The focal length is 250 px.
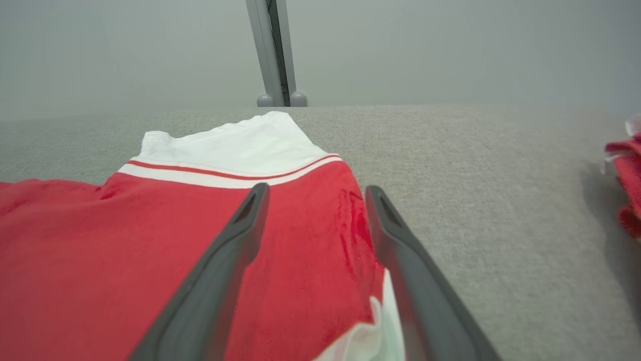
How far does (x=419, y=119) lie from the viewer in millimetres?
247

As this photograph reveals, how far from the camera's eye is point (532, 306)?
110 millimetres

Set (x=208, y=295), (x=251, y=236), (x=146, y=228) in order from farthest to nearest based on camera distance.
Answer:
(x=146, y=228) > (x=251, y=236) > (x=208, y=295)

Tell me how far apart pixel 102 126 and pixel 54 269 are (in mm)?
216

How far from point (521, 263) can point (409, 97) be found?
501 mm

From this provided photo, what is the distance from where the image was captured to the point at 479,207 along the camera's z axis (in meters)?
0.15

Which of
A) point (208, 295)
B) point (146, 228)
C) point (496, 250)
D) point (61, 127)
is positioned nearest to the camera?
point (208, 295)

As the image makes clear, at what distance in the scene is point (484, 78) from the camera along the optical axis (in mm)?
518

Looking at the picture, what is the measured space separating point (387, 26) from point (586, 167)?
41.0 cm

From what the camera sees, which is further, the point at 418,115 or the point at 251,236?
the point at 418,115

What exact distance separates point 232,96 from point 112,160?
40.4cm

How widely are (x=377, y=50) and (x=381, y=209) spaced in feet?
1.63

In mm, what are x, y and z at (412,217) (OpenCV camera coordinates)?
(57, 24, 149)

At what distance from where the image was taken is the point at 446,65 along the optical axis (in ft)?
1.66

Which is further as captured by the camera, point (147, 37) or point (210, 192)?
point (147, 37)

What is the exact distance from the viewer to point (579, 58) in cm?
47.4

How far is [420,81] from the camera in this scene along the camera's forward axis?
53.4 centimetres

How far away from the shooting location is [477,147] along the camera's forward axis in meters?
0.20

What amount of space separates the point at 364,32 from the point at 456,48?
0.615ft

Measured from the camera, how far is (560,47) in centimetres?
46.4

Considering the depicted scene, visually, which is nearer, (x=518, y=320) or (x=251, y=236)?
(x=251, y=236)

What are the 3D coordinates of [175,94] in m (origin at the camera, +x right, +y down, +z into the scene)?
(-0.339, -0.198, 0.580)

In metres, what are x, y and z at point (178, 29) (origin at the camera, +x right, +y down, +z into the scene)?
(-0.281, -0.296, 0.487)
